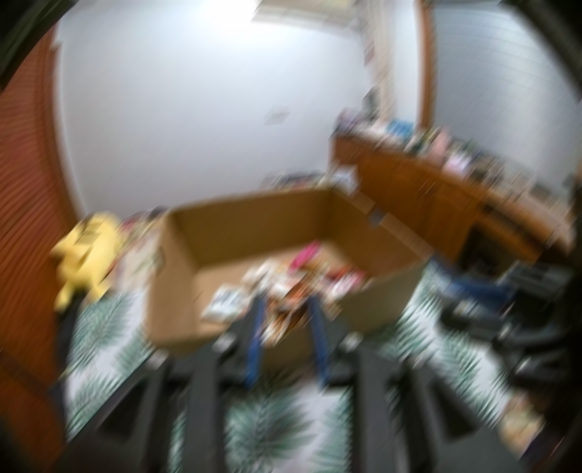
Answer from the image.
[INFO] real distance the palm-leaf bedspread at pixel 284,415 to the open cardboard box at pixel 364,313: 5.8 inches
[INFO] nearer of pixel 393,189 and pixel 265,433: pixel 265,433
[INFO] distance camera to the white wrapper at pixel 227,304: 11.8 inches
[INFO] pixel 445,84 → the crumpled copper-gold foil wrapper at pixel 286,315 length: 80.9 inches
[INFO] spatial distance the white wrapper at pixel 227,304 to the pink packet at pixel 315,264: 6.0 inches
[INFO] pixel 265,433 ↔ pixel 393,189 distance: 66.6 inches
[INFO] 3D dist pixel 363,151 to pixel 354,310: 71.4 inches
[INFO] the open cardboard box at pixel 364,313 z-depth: 9.0 inches
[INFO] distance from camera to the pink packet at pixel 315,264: 14.2 inches
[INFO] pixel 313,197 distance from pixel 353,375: 14.0 inches
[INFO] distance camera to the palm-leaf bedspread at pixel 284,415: 7.5 inches
